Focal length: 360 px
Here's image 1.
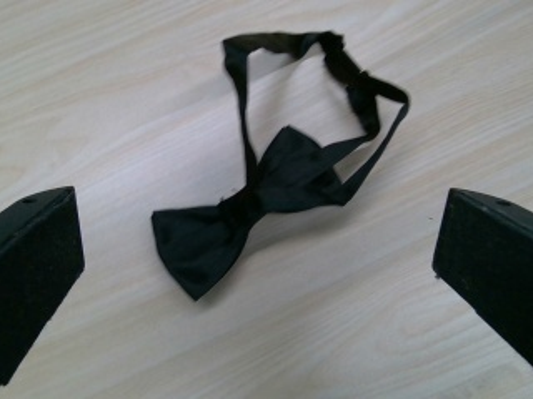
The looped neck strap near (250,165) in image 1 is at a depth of 19.7 cm.
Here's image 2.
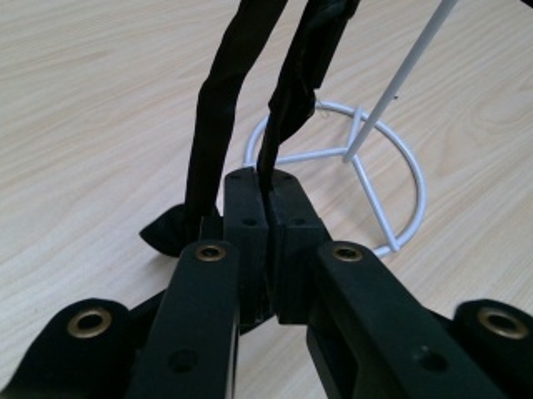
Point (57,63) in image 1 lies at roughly 21.6 cm from the camera.
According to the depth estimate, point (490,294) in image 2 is 25.7 cm from the camera.
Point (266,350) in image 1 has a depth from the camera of 17.6 cm.
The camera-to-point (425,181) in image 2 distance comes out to 29.4 cm.
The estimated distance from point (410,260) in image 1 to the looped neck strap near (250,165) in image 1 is 9.5 cm.
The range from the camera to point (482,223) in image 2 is 28.5 cm.
